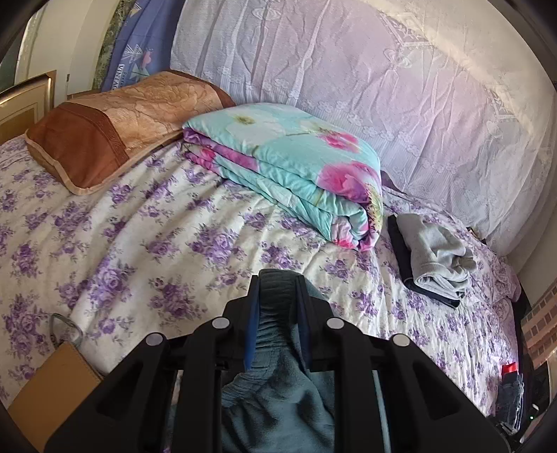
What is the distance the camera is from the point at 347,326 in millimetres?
70

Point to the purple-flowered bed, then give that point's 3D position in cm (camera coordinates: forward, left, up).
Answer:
[155, 238], at (24.5, 15.7, -1.5)

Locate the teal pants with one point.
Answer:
(278,396)

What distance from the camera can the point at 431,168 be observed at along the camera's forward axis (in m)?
0.595

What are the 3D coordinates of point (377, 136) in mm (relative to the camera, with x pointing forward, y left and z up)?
(617, -326, 296)

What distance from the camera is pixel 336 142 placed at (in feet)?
1.605

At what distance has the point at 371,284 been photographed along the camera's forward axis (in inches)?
12.84

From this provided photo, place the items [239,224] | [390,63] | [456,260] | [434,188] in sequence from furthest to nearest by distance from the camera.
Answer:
[434,188]
[390,63]
[456,260]
[239,224]

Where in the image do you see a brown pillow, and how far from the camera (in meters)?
(116, 125), 0.267 meters

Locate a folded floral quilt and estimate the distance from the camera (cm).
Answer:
(289, 164), 35.7 cm

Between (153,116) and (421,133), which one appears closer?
(153,116)

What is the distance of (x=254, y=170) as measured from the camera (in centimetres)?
38.3

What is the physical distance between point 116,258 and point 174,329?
0.104m

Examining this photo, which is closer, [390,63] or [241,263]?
[241,263]

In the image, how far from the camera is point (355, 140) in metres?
0.560

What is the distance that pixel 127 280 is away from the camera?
18.8 centimetres

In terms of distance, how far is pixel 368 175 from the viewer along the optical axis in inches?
16.41

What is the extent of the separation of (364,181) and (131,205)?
15.41 inches

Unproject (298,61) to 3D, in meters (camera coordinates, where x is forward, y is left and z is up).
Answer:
(0.533, -0.064, 0.518)

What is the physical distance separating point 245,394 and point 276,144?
0.368 meters

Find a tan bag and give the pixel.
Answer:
[50, 396]

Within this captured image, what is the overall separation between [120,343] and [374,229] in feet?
1.305
